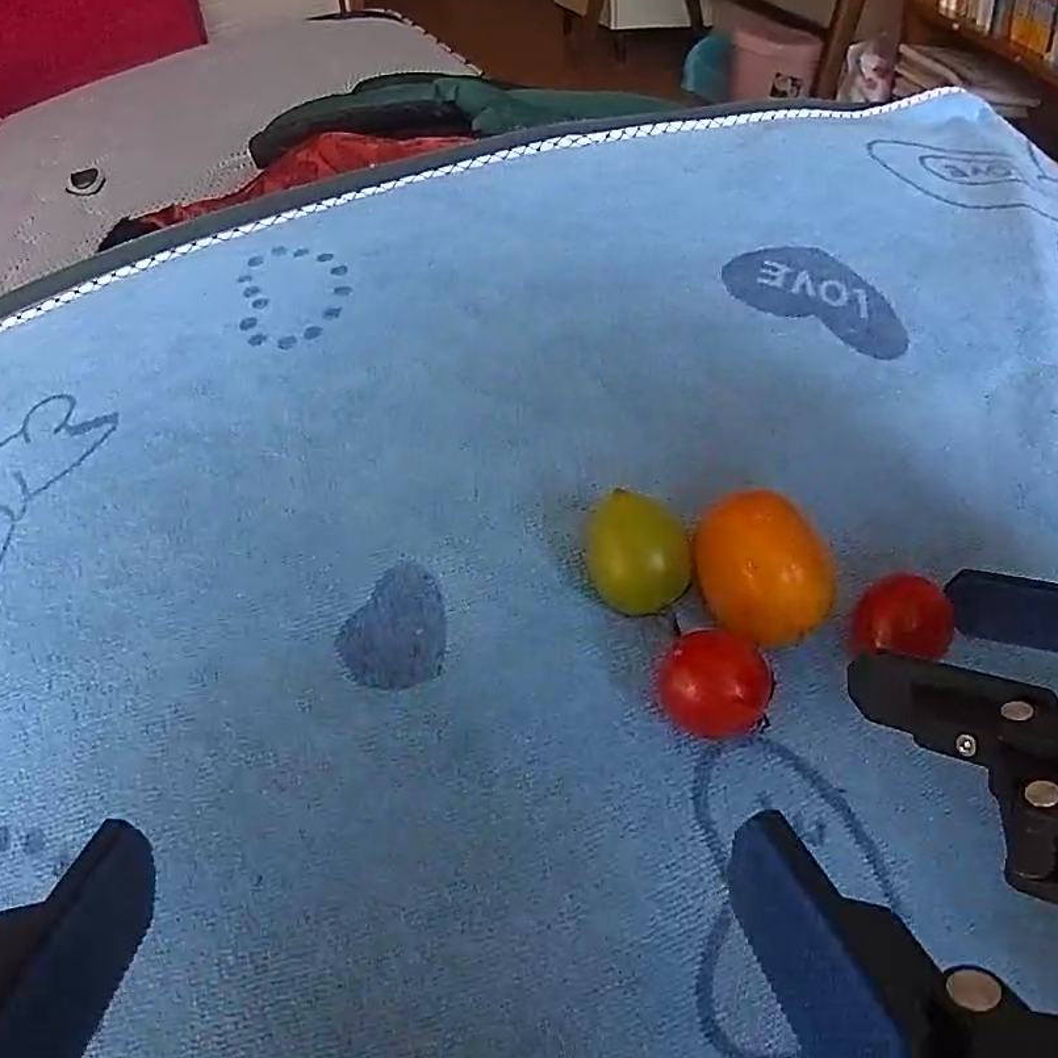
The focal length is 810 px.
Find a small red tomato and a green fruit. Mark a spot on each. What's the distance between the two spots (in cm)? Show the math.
Small red tomato: at (713, 681), depth ≈ 18.1 cm
Green fruit: at (634, 552), depth ≈ 19.8 cm
Difference across the image ≈ 3.4 cm
Depth difference = 19.8 - 18.1 = 1.7 cm
Distance = √(difference across the image² + depth difference²) = √(3.4² + 1.7²) = 3.8 cm
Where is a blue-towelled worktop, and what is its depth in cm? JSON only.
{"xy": [450, 471], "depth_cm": 24.4}
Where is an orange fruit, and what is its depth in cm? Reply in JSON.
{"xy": [762, 567], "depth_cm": 18.7}
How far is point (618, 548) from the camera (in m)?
0.199
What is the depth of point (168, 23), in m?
2.097
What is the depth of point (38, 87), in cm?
207.3
